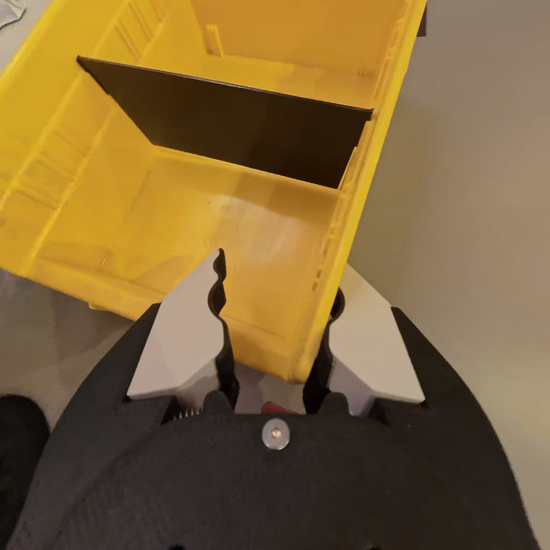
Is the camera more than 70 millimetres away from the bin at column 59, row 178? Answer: yes
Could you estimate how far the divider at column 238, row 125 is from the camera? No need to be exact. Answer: Measured from the camera, the divider at column 238, row 125 is 161 millimetres away.
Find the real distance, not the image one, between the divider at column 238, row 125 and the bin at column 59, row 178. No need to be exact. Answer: The real-world distance between the divider at column 238, row 125 and the bin at column 59, row 178 is approximately 133 millimetres.
